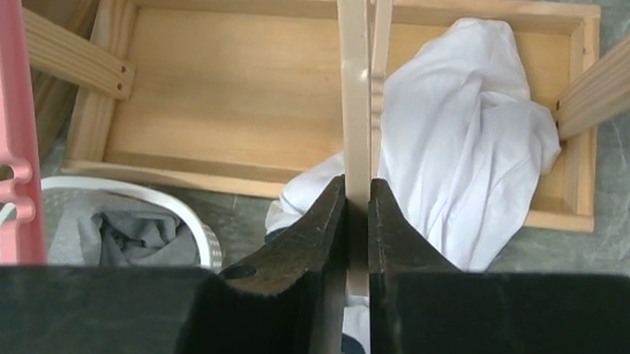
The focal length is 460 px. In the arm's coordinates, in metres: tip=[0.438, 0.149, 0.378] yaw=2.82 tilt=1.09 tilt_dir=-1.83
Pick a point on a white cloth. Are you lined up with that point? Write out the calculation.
White cloth: pixel (467, 141)
Spot straight below the gripper: (408, 216)
Error right in the image ~ 0.062 m
Error up in the image ~ 0.072 m
Image right, in the arm's axes = (cos(yaw), sin(yaw)) = (cos(2.82), sin(2.82)) = (-0.949, 0.316)
Image up, in the arm's axes = (-sin(yaw), cos(yaw)) = (-0.316, -0.949)
Move = error right * image right + error up * image up = 0.062 * (-0.949, 0.316) + 0.072 * (-0.316, -0.949) = (-0.082, -0.049) m
Goal = tip + move = (0.438, 0.149) + (-0.082, -0.049) = (0.356, 0.100) m
Length of the move = sqrt((-0.082)**2 + (-0.049)**2) = 0.096 m
Lined up (within 0.02 m)? 0.096 >= 0.02, so no
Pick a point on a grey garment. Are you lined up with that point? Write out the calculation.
Grey garment: pixel (104, 230)
Spot straight below the gripper: (408, 216)
Error right in the image ~ -0.298 m
Error up in the image ~ -0.017 m
Image right, in the arm's axes = (cos(yaw), sin(yaw)) = (cos(2.82), sin(2.82)) = (-0.949, 0.316)
Image up, in the arm's axes = (-sin(yaw), cos(yaw)) = (-0.316, -0.949)
Move = error right * image right + error up * image up = -0.298 * (-0.949, 0.316) + (-0.017) * (-0.316, -0.949) = (0.288, -0.078) m
Goal = tip + move = (0.438, 0.149) + (0.288, -0.078) = (0.726, 0.071) m
Length of the move = sqrt(0.288**2 + (-0.078)**2) = 0.298 m
Lined up (within 0.02 m)? 0.298 >= 0.02, so no
